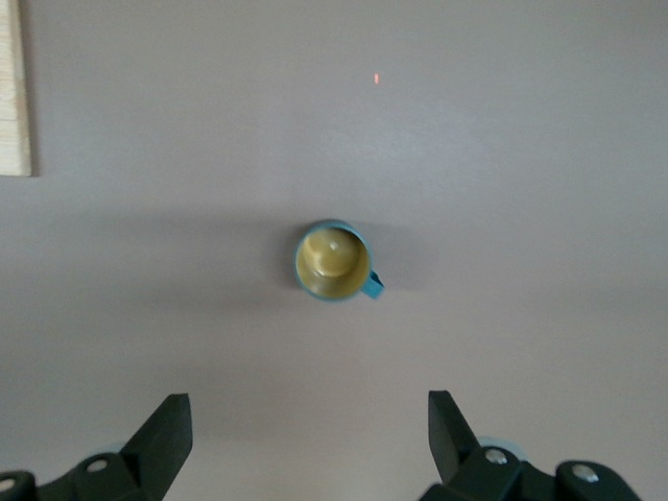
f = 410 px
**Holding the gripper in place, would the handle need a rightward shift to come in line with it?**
No

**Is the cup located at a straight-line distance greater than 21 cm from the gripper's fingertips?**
Yes

